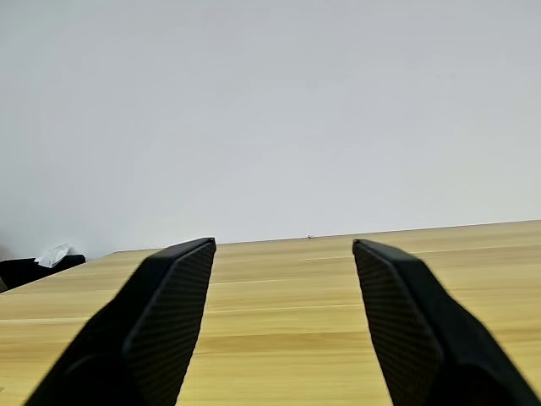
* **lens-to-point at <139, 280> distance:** 6.4 centimeters
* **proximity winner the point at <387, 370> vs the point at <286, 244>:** The point at <387, 370>
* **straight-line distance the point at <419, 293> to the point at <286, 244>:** 65.6 centimeters
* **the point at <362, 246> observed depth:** 9.4 centimeters
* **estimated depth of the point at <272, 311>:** 36.7 centimeters
